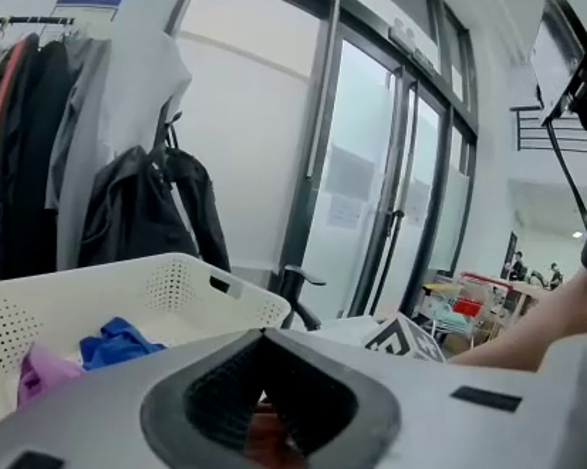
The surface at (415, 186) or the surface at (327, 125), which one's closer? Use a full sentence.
Between the surface at (327, 125) and the surface at (415, 186), the one that comes first in depth is the surface at (327, 125).

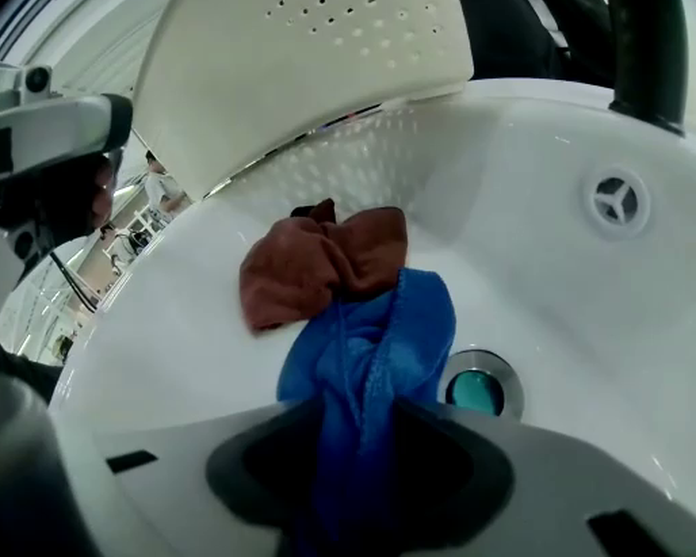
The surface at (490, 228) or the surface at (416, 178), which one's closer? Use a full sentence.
Between the surface at (416, 178) and the surface at (490, 228), the one that comes first in depth is the surface at (490, 228).

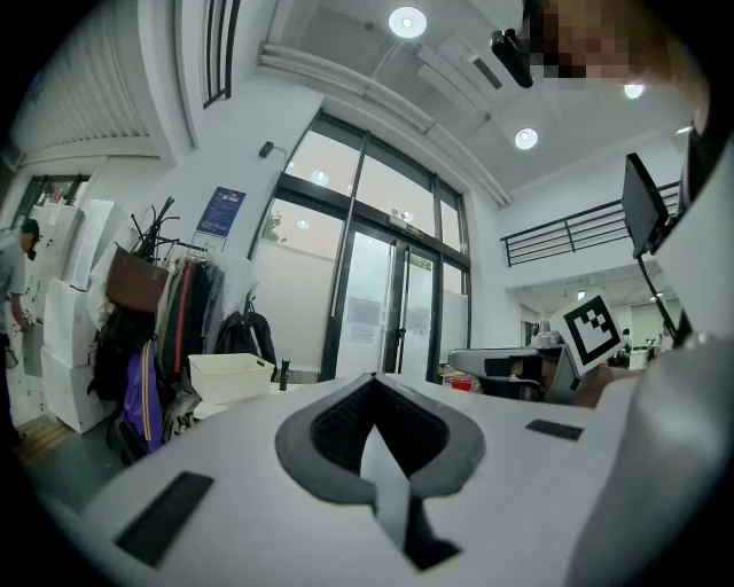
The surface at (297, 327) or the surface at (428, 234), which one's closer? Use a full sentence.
Between the surface at (428, 234) and the surface at (297, 327), the one that comes first in depth is the surface at (297, 327).

